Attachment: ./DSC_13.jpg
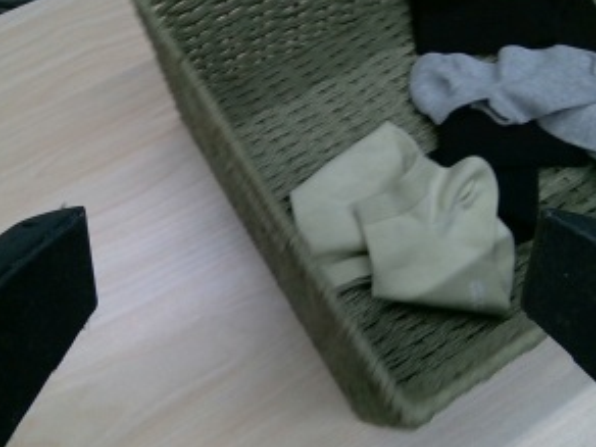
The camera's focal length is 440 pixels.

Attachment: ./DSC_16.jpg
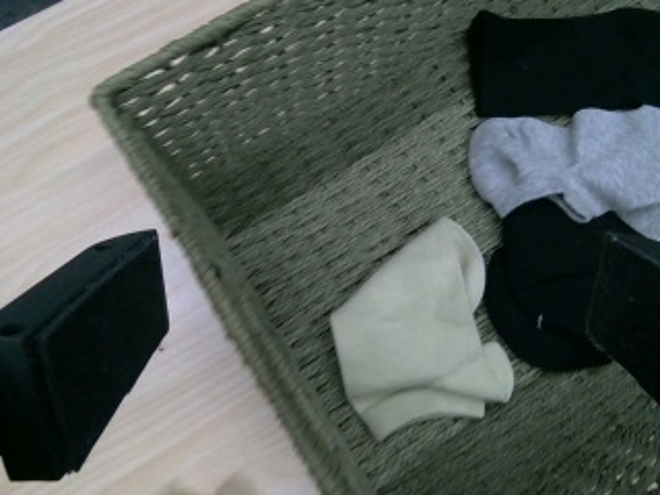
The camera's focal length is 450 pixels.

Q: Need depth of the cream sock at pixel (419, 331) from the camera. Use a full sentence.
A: The distance between the lens and the cream sock at pixel (419, 331) is 24.7 centimeters.
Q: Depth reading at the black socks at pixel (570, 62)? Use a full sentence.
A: In camera coordinates, the black socks at pixel (570, 62) have a depth of 29.3 centimeters.
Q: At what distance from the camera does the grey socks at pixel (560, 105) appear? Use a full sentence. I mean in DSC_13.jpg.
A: From the lens, the grey socks at pixel (560, 105) are about 30.4 centimeters away.
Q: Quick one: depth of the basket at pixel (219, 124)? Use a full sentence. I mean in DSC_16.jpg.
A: The depth at the basket at pixel (219, 124) is 23.8 centimeters.
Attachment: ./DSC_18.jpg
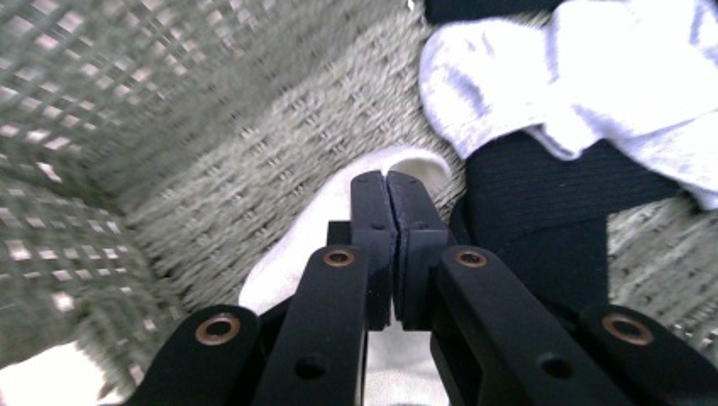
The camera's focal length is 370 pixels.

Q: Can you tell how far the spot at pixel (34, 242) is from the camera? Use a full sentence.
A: The camera's distance to the spot at pixel (34, 242) comes out to 12.4 centimeters.
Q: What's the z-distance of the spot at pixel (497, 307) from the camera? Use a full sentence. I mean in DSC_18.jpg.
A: Looking through the camera, the spot at pixel (497, 307) is about 6.3 centimeters away.
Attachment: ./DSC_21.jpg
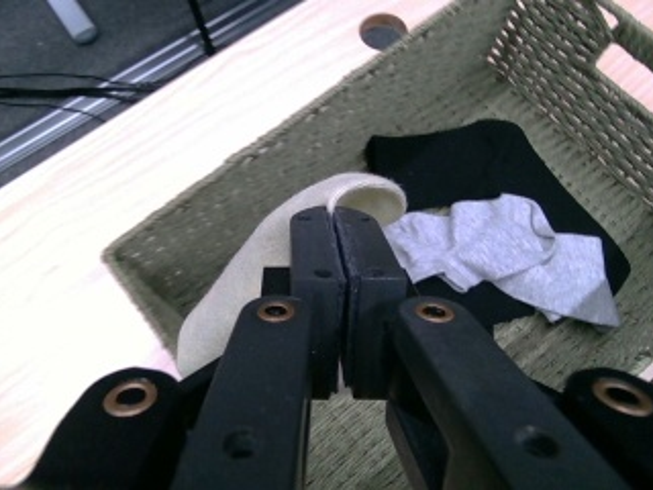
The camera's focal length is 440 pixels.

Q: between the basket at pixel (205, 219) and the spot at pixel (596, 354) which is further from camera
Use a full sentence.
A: Depth comparison of the basket at pixel (205, 219) and the spot at pixel (596, 354): the farther is the spot at pixel (596, 354).
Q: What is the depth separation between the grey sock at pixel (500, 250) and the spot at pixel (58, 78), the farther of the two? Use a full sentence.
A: Relative to the grey sock at pixel (500, 250), the spot at pixel (58, 78) is further back by 83.9 centimeters.
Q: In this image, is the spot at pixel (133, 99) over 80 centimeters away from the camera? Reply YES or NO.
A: YES
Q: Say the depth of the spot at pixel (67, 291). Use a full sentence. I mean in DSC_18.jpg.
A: The distance from the camera to the spot at pixel (67, 291) is 12.1 centimeters.
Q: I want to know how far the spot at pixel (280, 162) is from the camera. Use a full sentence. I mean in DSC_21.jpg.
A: The spot at pixel (280, 162) has a depth from the camera of 31.8 centimeters.
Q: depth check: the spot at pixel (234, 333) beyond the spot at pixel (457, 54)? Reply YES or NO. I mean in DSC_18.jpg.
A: NO
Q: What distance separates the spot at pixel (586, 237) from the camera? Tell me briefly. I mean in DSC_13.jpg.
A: The depth of the spot at pixel (586, 237) is 7.9 centimeters.
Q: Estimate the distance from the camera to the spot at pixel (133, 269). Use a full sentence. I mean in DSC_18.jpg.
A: Looking through the camera, the spot at pixel (133, 269) is about 16.1 centimeters away.
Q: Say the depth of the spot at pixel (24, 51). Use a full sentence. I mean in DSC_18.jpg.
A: The spot at pixel (24, 51) appears at a camera distance of 12.3 centimeters.
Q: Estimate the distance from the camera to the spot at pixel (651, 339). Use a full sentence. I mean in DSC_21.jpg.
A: The distance from the camera to the spot at pixel (651, 339) is 30.4 centimeters.
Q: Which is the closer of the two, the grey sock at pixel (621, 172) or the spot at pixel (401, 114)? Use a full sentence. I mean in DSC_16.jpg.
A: Between the spot at pixel (401, 114) and the grey sock at pixel (621, 172), the nearer to the camera turns out to be the grey sock at pixel (621, 172).
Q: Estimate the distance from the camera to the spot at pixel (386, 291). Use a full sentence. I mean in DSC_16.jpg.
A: The distance from the camera to the spot at pixel (386, 291) is 25.4 centimeters.
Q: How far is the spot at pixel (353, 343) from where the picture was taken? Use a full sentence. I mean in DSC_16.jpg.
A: From the lens, the spot at pixel (353, 343) is about 24.6 centimeters away.
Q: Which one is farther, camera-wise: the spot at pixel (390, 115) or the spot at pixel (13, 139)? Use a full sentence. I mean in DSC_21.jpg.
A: Comparing the spot at pixel (13, 139) and the spot at pixel (390, 115), the more distant object is the spot at pixel (13, 139).
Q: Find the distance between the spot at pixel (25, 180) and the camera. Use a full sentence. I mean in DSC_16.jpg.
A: From where the picture was taken, the spot at pixel (25, 180) is about 30.0 centimeters away.
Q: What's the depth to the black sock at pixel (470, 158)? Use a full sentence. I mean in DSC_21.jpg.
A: The z-distance from the camera to the black sock at pixel (470, 158) is 40.0 centimeters.
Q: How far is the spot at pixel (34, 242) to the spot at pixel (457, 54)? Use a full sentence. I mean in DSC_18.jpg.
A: The 3D distance between the spot at pixel (34, 242) and the spot at pixel (457, 54) comes to 18.1 centimeters.
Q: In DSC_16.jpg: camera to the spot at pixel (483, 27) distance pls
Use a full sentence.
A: Looking through the camera, the spot at pixel (483, 27) is about 29.3 centimeters away.
